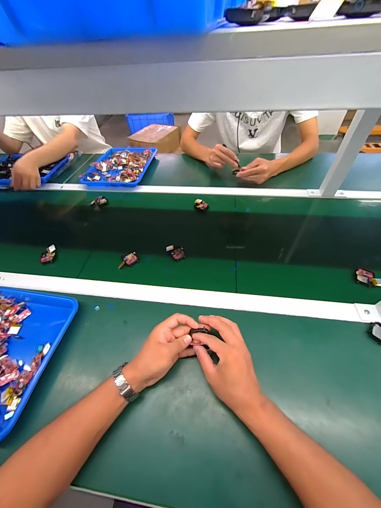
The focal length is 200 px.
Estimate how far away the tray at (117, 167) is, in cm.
88.2
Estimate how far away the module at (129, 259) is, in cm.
55.0
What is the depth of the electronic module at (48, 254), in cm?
57.8
